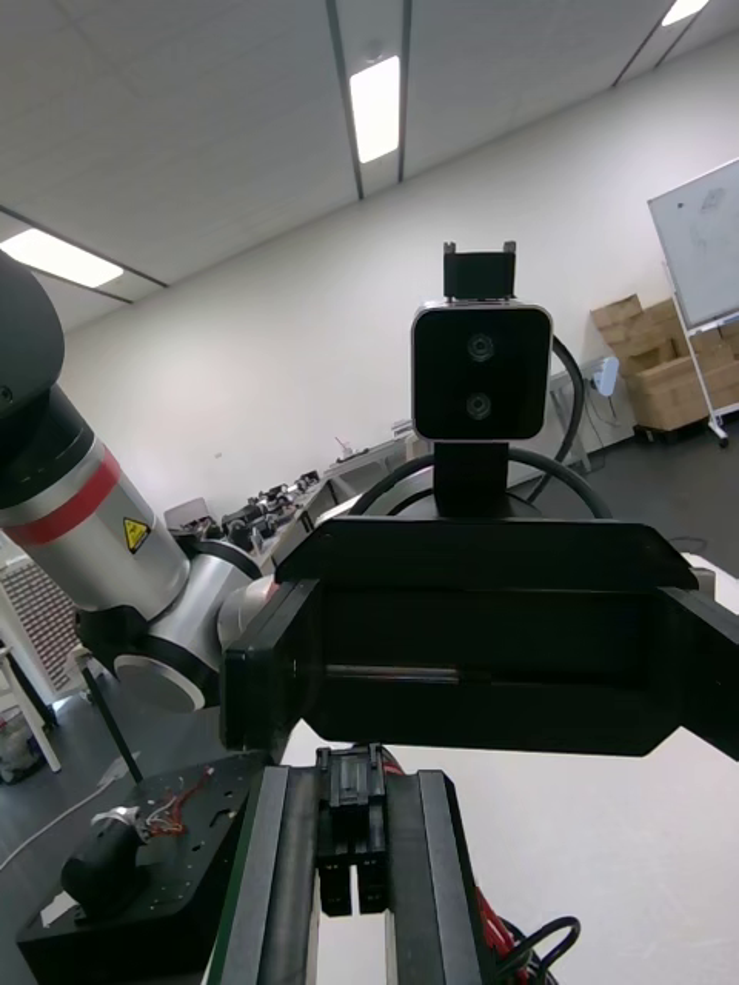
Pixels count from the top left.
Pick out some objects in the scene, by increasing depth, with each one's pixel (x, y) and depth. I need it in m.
whiteboard: [696, 222], 3.718 m
cardboard box: [667, 397], 4.212 m
cardboard box: [630, 307], 4.389 m

